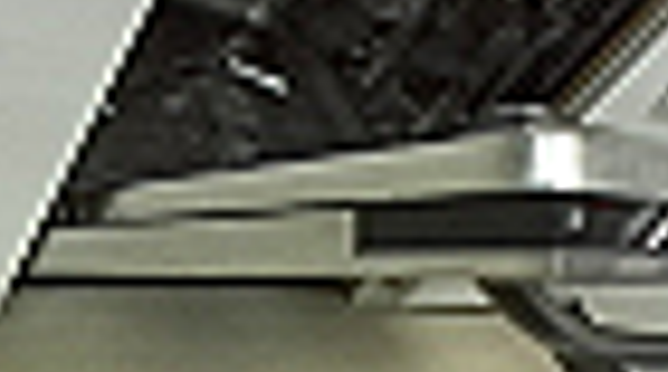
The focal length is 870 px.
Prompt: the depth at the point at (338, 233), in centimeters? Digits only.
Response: 58.0

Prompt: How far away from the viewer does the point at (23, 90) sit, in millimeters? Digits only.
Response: 769

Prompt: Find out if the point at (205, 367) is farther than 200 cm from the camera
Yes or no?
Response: No.

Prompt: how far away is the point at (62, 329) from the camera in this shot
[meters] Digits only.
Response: 1.117

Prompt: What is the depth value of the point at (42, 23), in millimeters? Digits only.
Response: 728

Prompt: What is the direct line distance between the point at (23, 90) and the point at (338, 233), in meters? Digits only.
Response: 0.351

